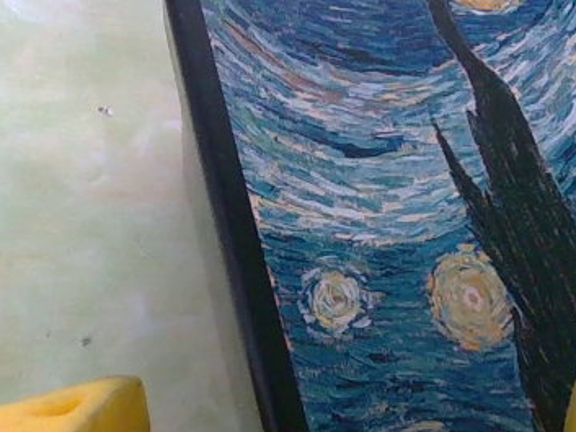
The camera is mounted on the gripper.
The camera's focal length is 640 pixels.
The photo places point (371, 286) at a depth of 9.3 centimetres.
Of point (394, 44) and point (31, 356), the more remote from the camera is point (31, 356).
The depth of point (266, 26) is 10.7 centimetres.
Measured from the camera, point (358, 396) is 8.7 centimetres away.
